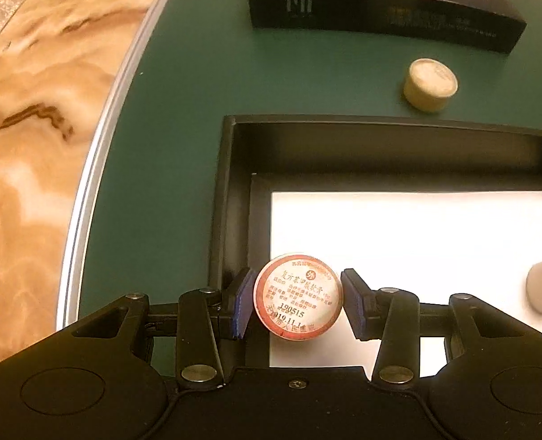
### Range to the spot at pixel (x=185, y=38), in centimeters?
28.0 cm

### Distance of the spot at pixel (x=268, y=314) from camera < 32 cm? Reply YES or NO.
YES

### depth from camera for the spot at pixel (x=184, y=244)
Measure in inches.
8.3 in

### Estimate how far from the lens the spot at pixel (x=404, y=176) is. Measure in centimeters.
21.2 cm

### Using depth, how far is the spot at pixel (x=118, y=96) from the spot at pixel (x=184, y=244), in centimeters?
15.3 cm

